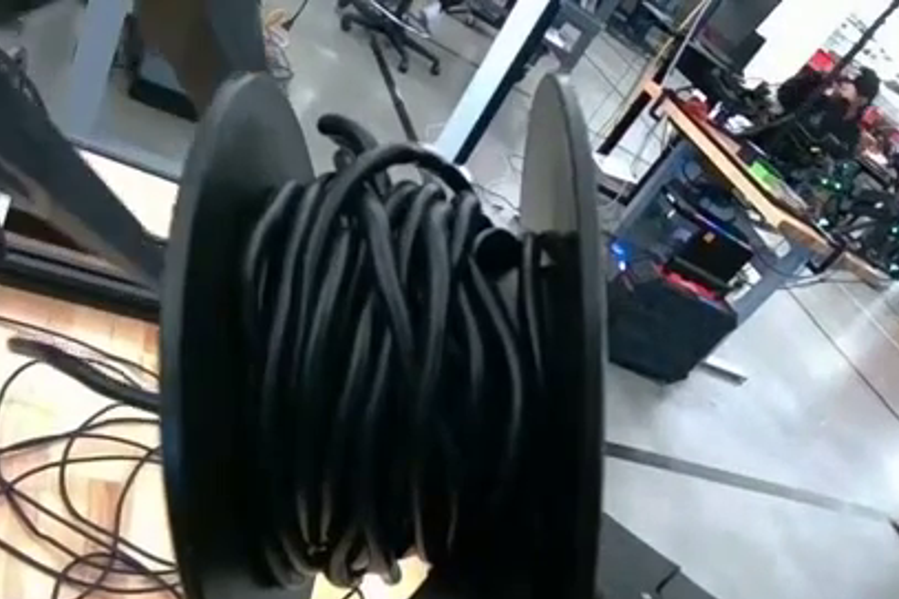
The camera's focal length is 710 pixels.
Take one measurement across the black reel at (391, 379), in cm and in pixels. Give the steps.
True size ~ 4.8 cm
Opposite edges: (162, 379), (601, 379)
Size in the image = 601 - 162 = 439 px
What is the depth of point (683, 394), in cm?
290.1
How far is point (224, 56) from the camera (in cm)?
16.6
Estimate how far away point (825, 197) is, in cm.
299.2
